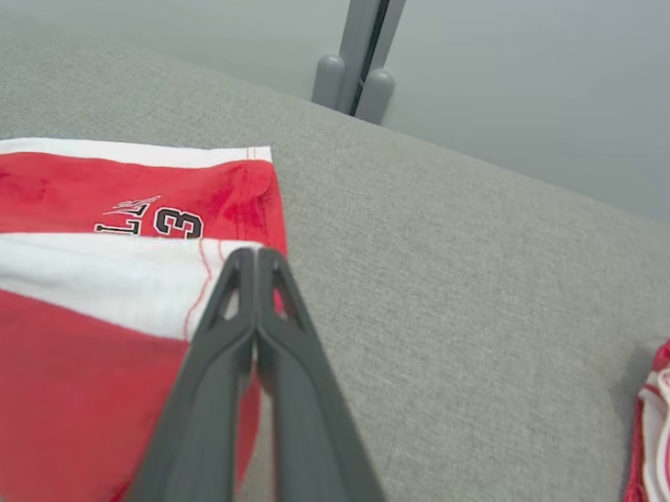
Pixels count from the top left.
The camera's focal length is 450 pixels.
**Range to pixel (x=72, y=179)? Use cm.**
~26.1cm.

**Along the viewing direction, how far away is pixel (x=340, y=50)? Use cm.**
~60.4cm.

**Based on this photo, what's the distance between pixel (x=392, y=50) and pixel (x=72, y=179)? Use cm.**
~45.6cm.

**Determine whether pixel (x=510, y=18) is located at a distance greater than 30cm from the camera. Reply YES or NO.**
YES.

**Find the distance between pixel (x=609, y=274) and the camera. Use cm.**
~32.2cm.

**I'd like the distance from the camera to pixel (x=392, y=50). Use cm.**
~58.8cm.

